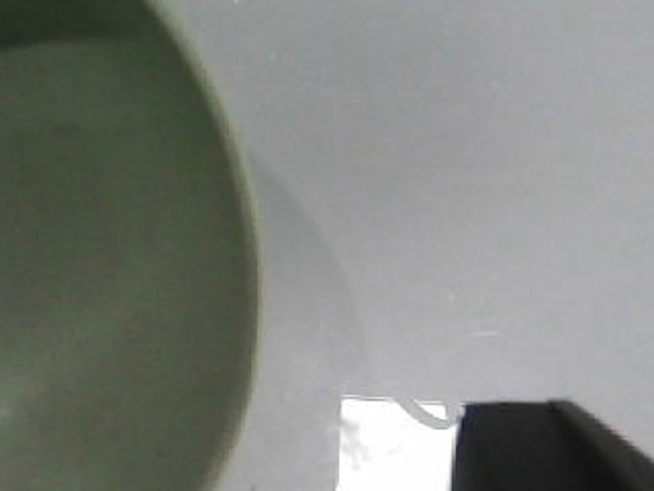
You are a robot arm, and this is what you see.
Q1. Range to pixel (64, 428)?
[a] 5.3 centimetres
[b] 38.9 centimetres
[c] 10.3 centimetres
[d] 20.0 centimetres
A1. d

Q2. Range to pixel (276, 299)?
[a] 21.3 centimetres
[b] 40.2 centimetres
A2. a

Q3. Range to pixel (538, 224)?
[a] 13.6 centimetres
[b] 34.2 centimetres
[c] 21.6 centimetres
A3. c

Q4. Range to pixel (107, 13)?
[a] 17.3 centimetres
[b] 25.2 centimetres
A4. a

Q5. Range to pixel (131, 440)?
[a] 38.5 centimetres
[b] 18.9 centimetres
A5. b

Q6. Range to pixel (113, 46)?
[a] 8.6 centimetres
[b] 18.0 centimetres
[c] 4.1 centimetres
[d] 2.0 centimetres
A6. b

